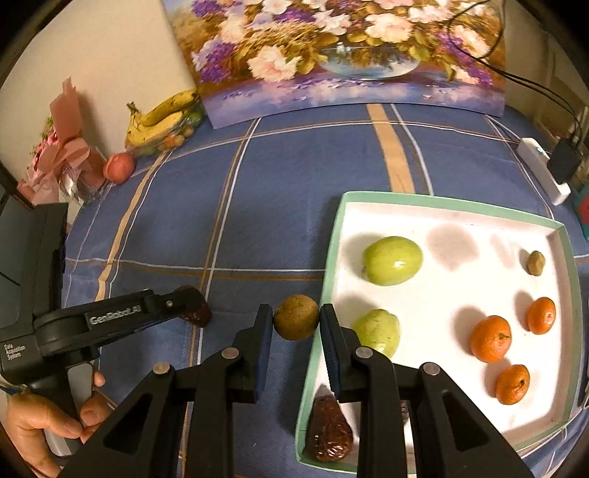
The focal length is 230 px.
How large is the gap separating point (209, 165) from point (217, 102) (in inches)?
5.58

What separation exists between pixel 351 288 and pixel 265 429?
144 millimetres

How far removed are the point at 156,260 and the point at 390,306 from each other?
0.28 meters

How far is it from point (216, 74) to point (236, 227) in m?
0.29

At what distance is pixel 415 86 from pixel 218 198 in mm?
361

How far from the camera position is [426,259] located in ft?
0.58

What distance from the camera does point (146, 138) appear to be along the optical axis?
355 millimetres

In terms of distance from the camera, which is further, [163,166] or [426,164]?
[163,166]

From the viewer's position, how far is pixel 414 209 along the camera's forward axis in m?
0.19

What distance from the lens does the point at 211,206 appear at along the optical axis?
0.27 meters

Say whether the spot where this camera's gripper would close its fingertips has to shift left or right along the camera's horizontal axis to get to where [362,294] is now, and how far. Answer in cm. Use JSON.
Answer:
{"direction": "right", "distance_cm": 5.5}

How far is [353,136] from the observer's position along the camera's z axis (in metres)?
0.27

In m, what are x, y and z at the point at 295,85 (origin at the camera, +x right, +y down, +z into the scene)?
(0.004, -0.275, 0.299)

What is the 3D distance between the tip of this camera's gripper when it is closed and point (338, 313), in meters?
0.06

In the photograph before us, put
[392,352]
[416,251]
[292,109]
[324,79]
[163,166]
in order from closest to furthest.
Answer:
[392,352] → [416,251] → [324,79] → [292,109] → [163,166]

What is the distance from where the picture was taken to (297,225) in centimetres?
22.6

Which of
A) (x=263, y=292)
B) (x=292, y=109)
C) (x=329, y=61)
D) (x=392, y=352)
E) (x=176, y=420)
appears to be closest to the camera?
(x=176, y=420)

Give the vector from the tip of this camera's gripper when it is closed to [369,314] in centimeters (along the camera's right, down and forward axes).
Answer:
(5.0, 0.6, 1.3)

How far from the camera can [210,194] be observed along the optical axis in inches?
11.12

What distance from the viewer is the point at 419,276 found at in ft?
0.56

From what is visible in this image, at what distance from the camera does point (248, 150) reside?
0.30 m

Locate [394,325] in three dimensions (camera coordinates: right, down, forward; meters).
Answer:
(0.068, 0.049, 0.135)

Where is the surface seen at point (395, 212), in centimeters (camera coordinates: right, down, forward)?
(9.6, -3.8, 19.7)

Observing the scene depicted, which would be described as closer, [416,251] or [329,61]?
[416,251]

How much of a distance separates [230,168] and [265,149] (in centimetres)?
5.6

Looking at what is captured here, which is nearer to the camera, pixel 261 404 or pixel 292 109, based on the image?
pixel 261 404

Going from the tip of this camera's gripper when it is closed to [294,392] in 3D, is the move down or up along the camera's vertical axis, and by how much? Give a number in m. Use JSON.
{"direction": "down", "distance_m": 0.077}
